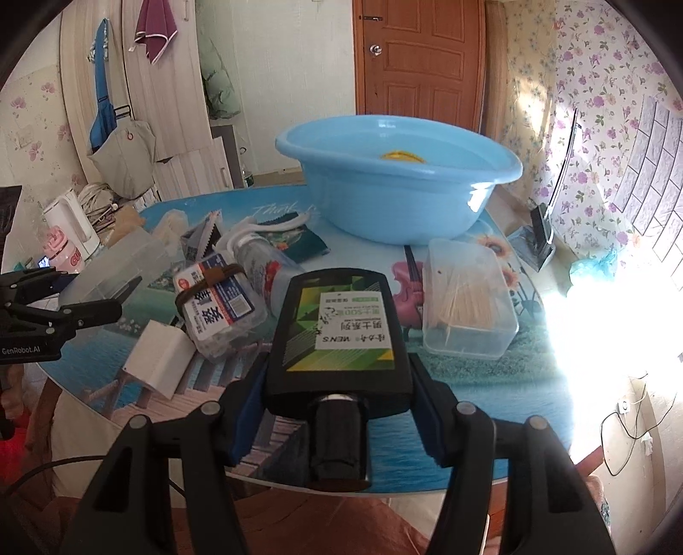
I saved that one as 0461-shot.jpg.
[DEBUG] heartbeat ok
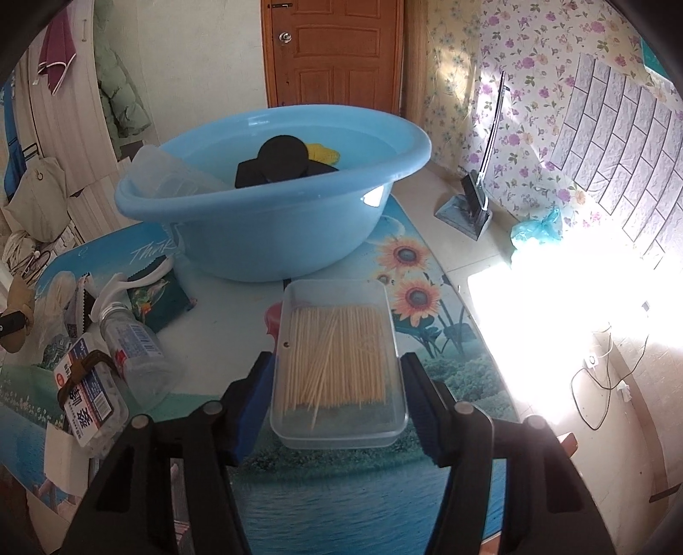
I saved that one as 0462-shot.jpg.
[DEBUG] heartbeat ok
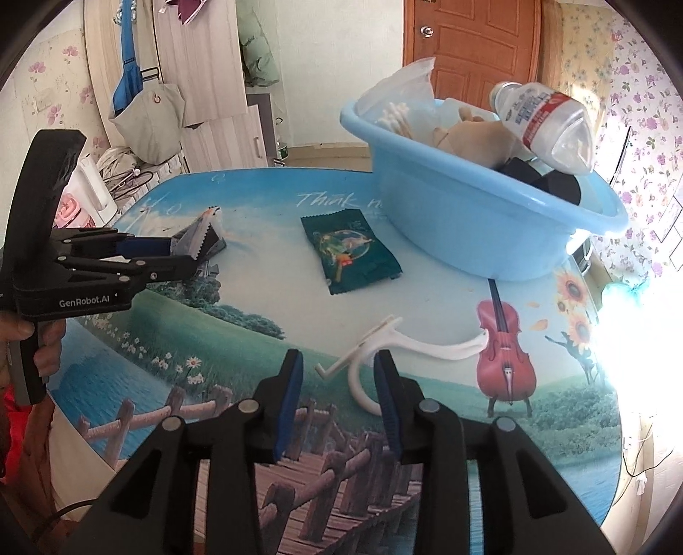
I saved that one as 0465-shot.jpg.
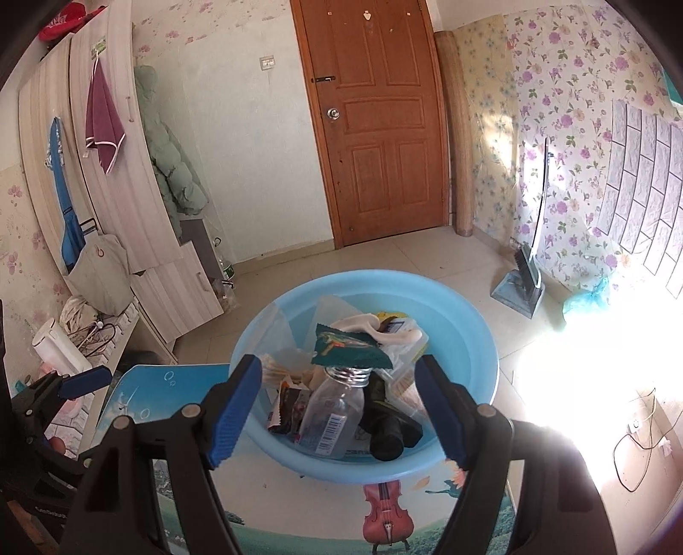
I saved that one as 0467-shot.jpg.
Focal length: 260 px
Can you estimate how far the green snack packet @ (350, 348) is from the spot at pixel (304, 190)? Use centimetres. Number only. 148.6
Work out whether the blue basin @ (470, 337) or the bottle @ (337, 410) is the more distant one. blue basin
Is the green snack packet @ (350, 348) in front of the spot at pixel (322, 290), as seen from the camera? yes
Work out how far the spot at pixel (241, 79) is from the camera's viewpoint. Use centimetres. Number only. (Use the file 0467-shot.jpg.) 102.8
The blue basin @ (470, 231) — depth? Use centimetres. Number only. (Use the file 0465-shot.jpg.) 13.8
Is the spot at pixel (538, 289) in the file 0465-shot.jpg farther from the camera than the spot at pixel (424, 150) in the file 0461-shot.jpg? no
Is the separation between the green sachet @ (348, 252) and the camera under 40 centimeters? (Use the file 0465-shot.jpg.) yes
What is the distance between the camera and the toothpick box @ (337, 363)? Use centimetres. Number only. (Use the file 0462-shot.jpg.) 13.8
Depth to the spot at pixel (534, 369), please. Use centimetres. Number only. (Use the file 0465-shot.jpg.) 12.7
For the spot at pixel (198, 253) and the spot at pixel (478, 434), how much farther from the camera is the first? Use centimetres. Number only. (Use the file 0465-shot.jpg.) 11.5
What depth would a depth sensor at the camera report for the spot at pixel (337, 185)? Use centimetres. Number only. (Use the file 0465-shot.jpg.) 26.8
